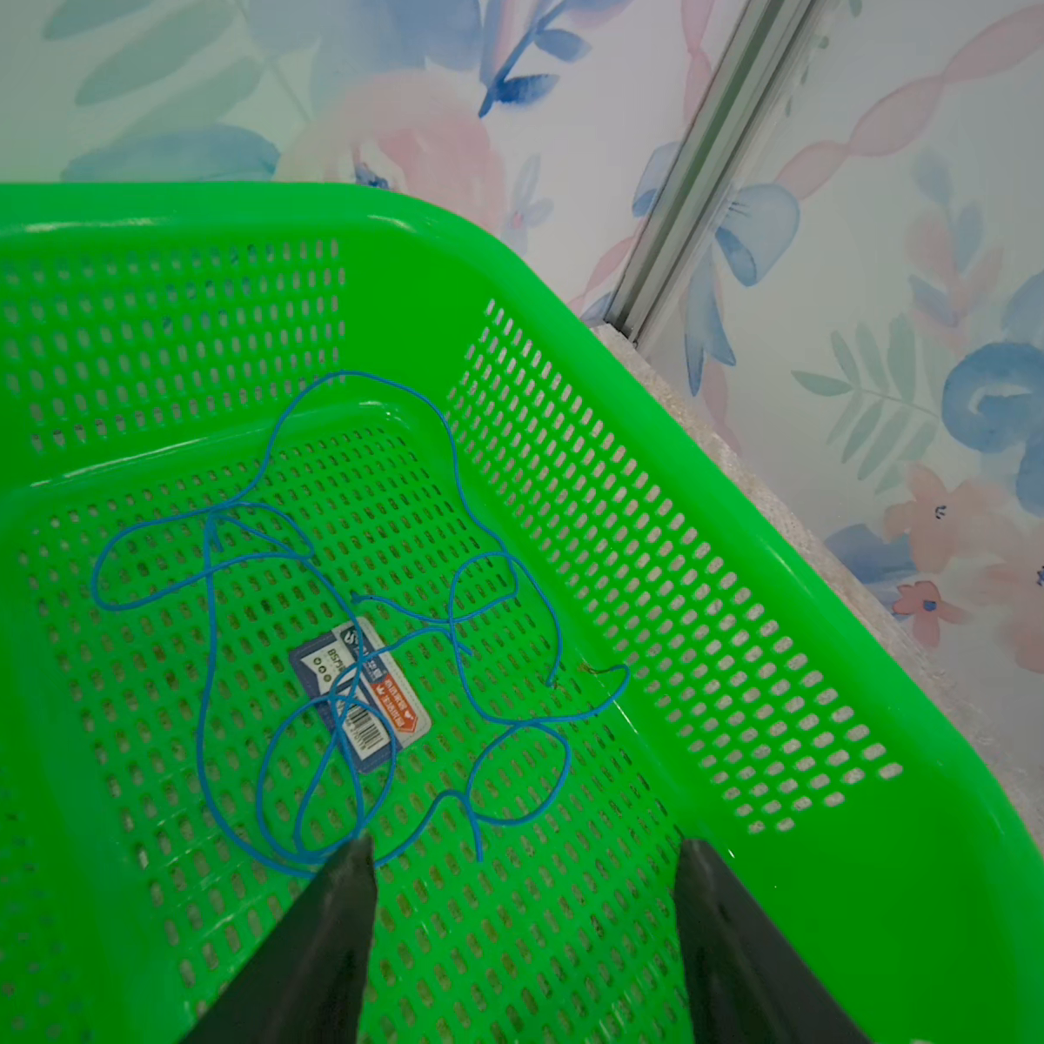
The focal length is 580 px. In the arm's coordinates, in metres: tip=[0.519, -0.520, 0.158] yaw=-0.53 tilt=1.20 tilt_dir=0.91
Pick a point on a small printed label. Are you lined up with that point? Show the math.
Small printed label: pixel (323, 658)
Going straight down, the gripper lands at: (399, 967)
Error right in the image: about -0.046 m
Error up in the image: about 0.095 m
Image right, in the arm's axes = (cos(yaw), sin(yaw)) = (cos(-0.53), sin(-0.53)) = (0.863, -0.506)
Image up, in the arm's axes = (-sin(yaw), cos(yaw)) = (0.506, 0.863)
Move = error right * image right + error up * image up = -0.046 * (0.863, -0.506) + 0.095 * (0.506, 0.863) = (0.008, 0.105) m
New position = tip + move = (0.519, -0.520) + (0.008, 0.105) = (0.527, -0.415) m
Distance to move = sqrt(0.008^2 + 0.105^2) = 0.105 m
Lined up (within 0.02 m)? 0.105 >= 0.02, so no
